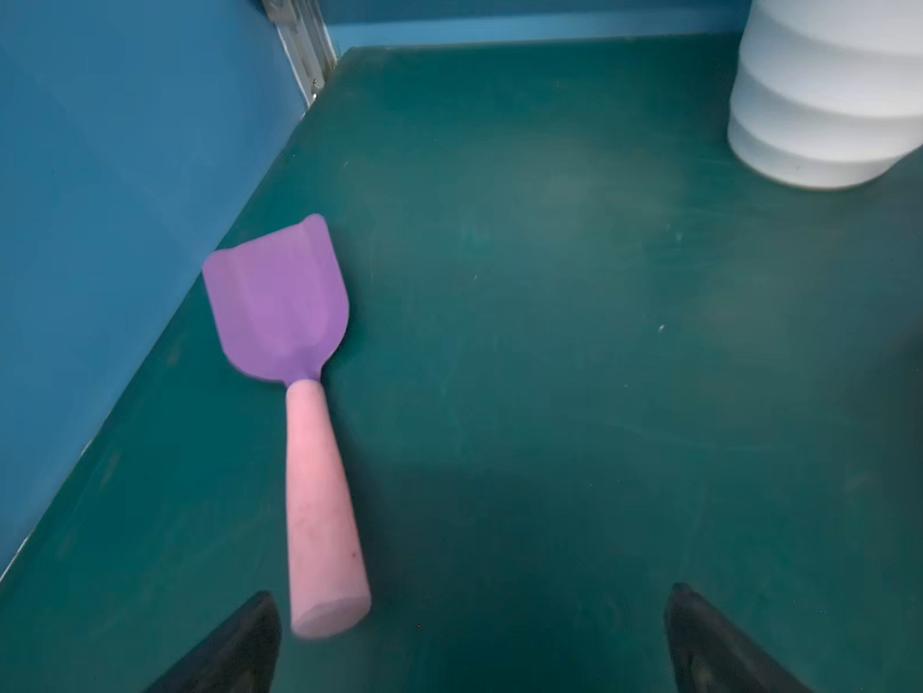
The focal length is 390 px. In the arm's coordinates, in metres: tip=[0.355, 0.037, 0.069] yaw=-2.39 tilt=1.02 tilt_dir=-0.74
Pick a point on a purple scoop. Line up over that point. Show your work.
Purple scoop: pixel (306, 420)
Where the gripper would land: (483, 614)
Offset right in the image ≈ -0.073 m
Offset up in the image ≈ 0.067 m
Image right, in the arm's axes = (cos(yaw), sin(yaw)) = (cos(-2.39), sin(-2.39)) = (-0.731, -0.683)
Image up, in the arm's axes = (-sin(yaw), cos(yaw)) = (0.683, -0.731)
Move = offset right × image right + offset up × image up = -0.073 × (-0.731, -0.683) + 0.067 × (0.683, -0.731) = (0.099, 0.001) m
Target = tip + move = (0.355, 0.037) + (0.099, 0.001) = (0.454, 0.038) m
Length of the move = √(0.099² + 0.001²) = 0.099 m
Lined up before moving (within 0.02 m)? 0.099 ≥ 0.02, so no
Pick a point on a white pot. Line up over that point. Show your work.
White pot: pixel (857, 90)
Where the gripper would land: (483, 614)
Offset right in the image ≈ 0.178 m
Offset up in the image ≈ 0.187 m
Image right, in the arm's axes = (cos(yaw), sin(yaw)) = (cos(-2.39), sin(-2.39)) = (-0.731, -0.683)
Image up, in the arm's axes = (-sin(yaw), cos(yaw)) = (0.683, -0.731)
Move = offset right × image right + offset up × image up = 0.178 × (-0.731, -0.683) + 0.187 × (0.683, -0.731) = (-0.002, -0.258) m
Target = tip + move = (0.355, 0.037) + (-0.002, -0.258) = (0.353, -0.221) m
Length of the move = √((-0.002)² + (-0.258)²) = 0.258 m
Lined up before moving (within 0.02 m)? 0.258 ≥ 0.02, so no
